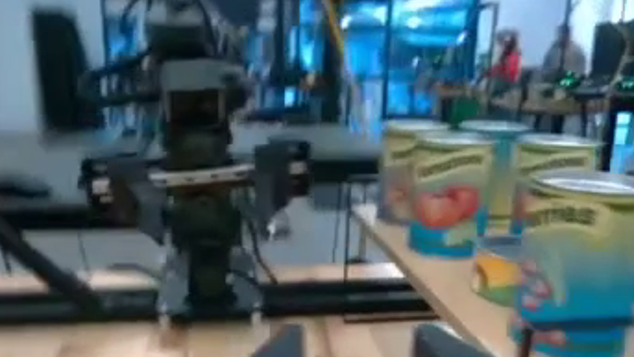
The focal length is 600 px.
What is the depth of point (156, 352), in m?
0.637
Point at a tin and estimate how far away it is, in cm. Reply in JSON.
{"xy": [451, 160], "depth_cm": 48.7}
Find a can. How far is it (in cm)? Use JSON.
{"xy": [592, 206], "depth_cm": 31.1}
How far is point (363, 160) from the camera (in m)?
1.103
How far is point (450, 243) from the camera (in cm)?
50.4
